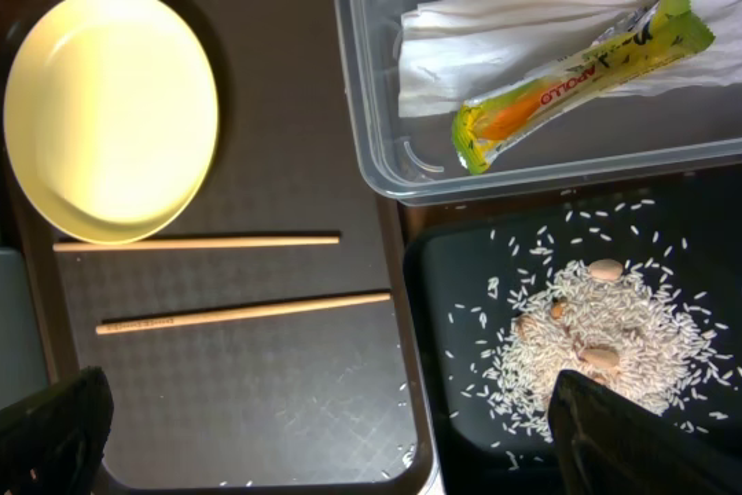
Operator: left or right for the wooden chopstick @ (268, 310)
Robot: left
Operator: In gripper-forward terms, how far away is the wooden chopstick @ (268, 310) from the tips, in cm? Roughly is fine. Don't use digits.
Robot: twenty centimetres
Operator: how much to move the arm left or right and up or down so it lines up with the snack wrapper @ (500, 116)
In cm, please. Roughly is fine. Don't use digits.
Robot: right: ten centimetres; up: three centimetres
Operator: In the direction the gripper is pointing, how far off is the snack wrapper @ (500, 116), in cm? Roughly is fine. Don't use digits.
Robot: nineteen centimetres
